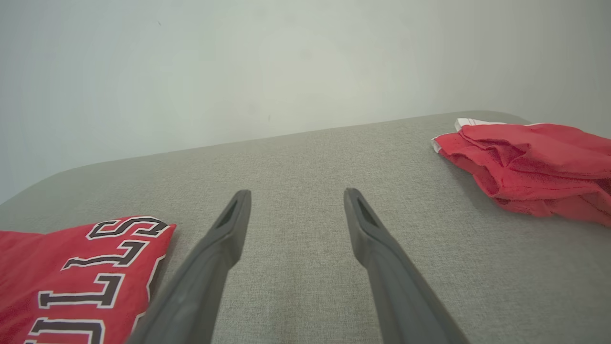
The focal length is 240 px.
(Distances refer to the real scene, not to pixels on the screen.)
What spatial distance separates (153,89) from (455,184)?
2.219ft

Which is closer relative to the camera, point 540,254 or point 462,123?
point 540,254

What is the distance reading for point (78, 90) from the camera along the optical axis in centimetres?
57.5

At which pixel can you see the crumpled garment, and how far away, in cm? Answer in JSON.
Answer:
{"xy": [530, 166], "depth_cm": 18.5}

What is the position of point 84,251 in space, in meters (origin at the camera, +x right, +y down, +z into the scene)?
(-0.197, 0.054, 0.201)

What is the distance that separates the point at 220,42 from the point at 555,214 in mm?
629

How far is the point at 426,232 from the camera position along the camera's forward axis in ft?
0.672

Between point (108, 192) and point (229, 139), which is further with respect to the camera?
point (229, 139)

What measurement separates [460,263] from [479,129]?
0.580 feet

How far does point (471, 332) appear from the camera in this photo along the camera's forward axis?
0.144 meters

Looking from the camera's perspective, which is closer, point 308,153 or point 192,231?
point 192,231

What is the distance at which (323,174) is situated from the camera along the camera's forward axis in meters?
0.298

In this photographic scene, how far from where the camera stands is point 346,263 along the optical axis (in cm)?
19.3

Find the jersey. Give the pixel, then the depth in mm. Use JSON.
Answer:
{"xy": [81, 276], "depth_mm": 181}

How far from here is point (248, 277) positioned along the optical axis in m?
0.196

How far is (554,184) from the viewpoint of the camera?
0.176 m

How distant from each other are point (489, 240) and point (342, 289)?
129 millimetres

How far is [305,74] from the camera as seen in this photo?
1.807ft

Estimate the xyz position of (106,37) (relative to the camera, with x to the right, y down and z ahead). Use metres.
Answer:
(-0.461, -0.351, 0.518)
